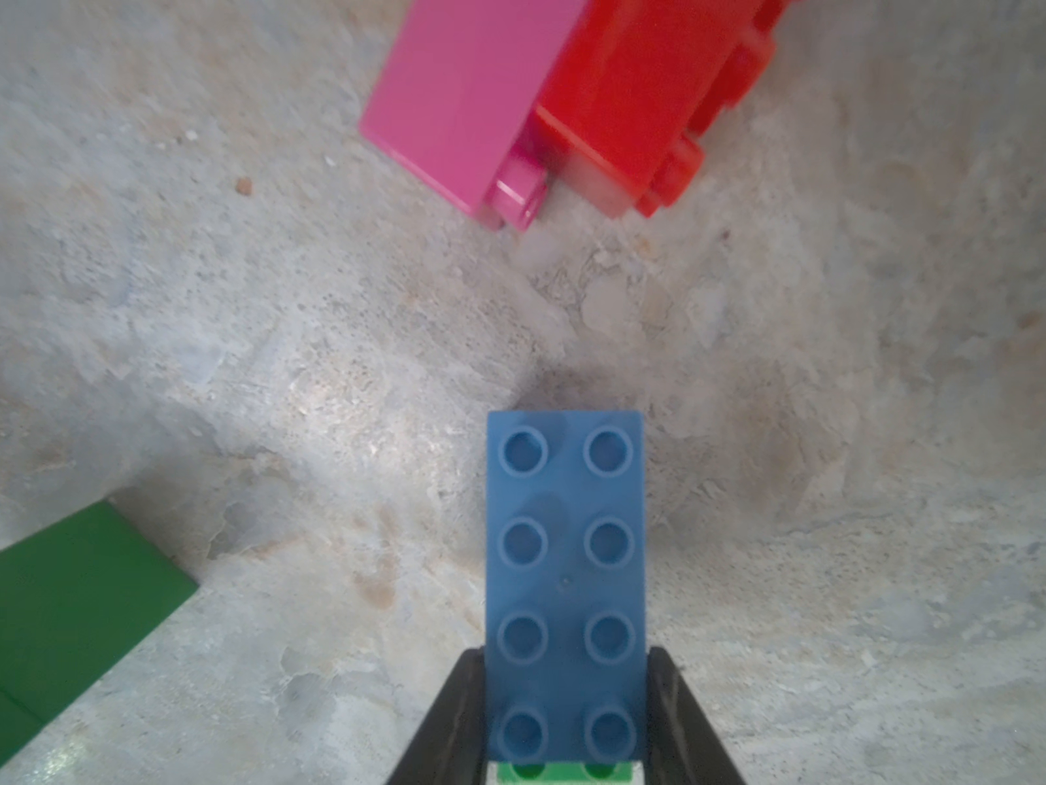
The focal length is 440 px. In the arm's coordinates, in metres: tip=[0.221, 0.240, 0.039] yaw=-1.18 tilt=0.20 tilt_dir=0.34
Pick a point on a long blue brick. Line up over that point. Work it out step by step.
Long blue brick: pixel (567, 543)
Spot straight below the gripper: (565, 665)
Offset right in the picture: about 0.000 m
Offset up in the picture: about 0.025 m
Picture right, in the arm's axes = (cos(yaw), sin(yaw)) = (cos(-1.18), sin(-1.18)) = (0.381, -0.925)
Picture up, in the arm's axes = (-sin(yaw), cos(yaw)) = (0.925, 0.381)
Move = offset right * picture right + offset up * picture up = 0.000 * (0.381, -0.925) + 0.025 * (0.925, 0.381) = (0.023, 0.010) m
New position = tip + move = (0.221, 0.240) + (0.023, 0.010) = (0.244, 0.250) m
Length of the move = sqrt(0.023^2 + 0.010^2) = 0.025 m
Lined up already (within 0.02 m)? 0.025 >= 0.02, so no
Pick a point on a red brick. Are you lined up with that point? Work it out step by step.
Red brick: pixel (639, 101)
Spot straight below the gripper: (565, 665)
Offset right in the picture: about 0.011 m
Offset up in the picture: about 0.097 m
Picture right, in the arm's axes = (cos(yaw), sin(yaw)) = (cos(-1.18), sin(-1.18)) = (0.381, -0.925)
Picture up, in the arm's axes = (-sin(yaw), cos(yaw)) = (0.925, 0.381)
Move = offset right * picture right + offset up * picture up = 0.011 * (0.381, -0.925) + 0.097 * (0.925, 0.381) = (0.094, 0.027) m
New position = tip + move = (0.221, 0.240) + (0.094, 0.027) = (0.315, 0.267) m
Length of the move = sqrt(0.094^2 + 0.027^2) = 0.098 m
Lined up (within 0.02 m)? 0.098 >= 0.02, so no
